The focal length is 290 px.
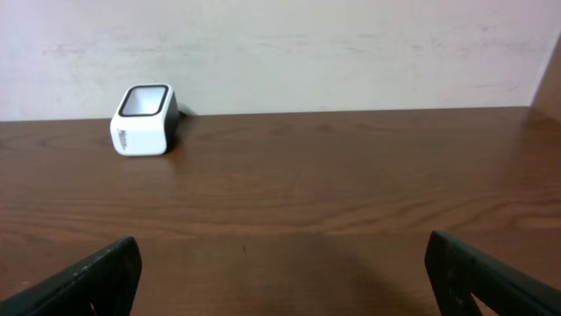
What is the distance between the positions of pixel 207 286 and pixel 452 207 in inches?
11.62

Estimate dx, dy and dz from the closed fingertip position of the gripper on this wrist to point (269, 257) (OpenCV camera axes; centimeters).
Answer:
(-0.8, 6.8, 19.5)

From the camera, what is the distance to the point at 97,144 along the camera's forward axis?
512 millimetres

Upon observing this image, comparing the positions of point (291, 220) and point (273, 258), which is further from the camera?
point (291, 220)

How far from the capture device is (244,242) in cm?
30.8

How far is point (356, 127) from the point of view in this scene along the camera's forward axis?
53.2 centimetres

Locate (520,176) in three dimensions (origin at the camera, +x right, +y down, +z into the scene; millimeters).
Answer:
(336, 28, 391)

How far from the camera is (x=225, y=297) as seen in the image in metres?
0.25

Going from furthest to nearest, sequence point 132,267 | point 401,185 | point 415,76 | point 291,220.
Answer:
point 415,76 → point 401,185 → point 291,220 → point 132,267

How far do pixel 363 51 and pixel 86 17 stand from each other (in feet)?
1.66

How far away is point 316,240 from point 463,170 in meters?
0.26

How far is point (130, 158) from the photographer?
1.531 ft

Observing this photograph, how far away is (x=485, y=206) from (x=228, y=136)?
1.305 ft

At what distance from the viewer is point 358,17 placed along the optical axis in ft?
1.63

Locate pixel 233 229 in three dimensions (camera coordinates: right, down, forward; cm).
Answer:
(-5.1, 8.3, 32.5)

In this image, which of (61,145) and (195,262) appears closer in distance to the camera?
(195,262)

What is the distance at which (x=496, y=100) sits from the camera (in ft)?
1.88

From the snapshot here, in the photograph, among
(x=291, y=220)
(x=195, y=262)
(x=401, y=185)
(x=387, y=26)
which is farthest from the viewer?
(x=387, y=26)

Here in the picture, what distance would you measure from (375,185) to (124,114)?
0.40m

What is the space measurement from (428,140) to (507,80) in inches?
9.21

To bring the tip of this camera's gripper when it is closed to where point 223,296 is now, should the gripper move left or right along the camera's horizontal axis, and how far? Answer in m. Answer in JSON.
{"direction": "left", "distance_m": 0.049}

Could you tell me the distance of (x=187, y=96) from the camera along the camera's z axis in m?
0.58

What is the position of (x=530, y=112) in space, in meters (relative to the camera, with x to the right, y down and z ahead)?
(0.503, -0.088, 0.560)

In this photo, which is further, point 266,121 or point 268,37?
point 266,121

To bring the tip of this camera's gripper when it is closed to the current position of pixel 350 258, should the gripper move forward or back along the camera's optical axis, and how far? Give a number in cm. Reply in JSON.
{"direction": "forward", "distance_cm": 19.1}

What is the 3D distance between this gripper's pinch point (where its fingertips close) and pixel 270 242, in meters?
0.22

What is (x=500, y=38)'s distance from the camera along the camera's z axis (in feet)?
1.67
